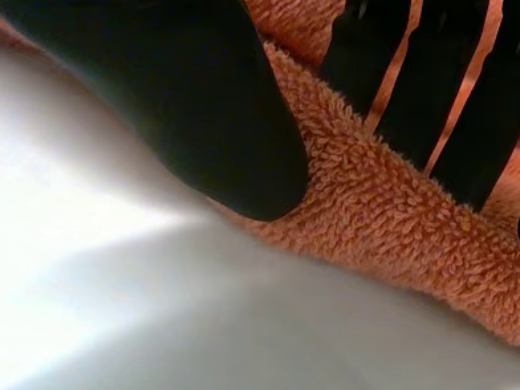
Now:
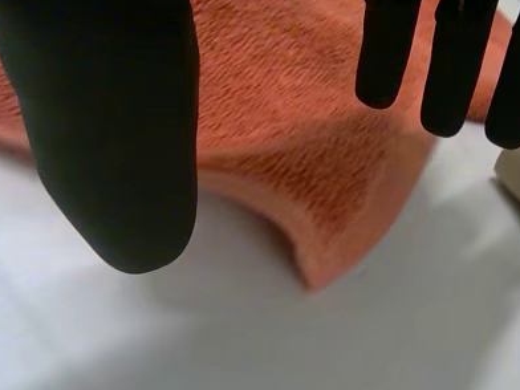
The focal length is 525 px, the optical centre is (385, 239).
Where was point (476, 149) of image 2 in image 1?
out of view
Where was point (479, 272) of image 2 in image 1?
out of view
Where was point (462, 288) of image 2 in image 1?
out of view
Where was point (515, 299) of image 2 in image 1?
out of view
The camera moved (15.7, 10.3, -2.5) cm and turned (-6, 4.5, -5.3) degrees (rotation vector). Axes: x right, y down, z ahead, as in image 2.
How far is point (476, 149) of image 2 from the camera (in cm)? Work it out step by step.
Same point in image 1: out of view, so can't triangulate
Depth by eye ~ 23.4 cm
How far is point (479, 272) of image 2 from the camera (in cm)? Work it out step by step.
Same point in image 1: out of view, so can't triangulate
Depth by eye ~ 17.6 cm
